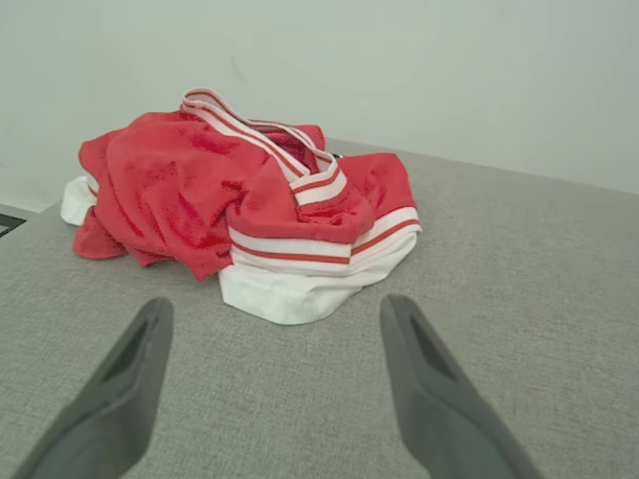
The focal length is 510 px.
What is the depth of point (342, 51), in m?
0.635
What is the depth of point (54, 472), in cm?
6.8
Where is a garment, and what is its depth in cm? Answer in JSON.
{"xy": [217, 190], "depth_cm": 28.5}
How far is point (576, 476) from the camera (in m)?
0.207
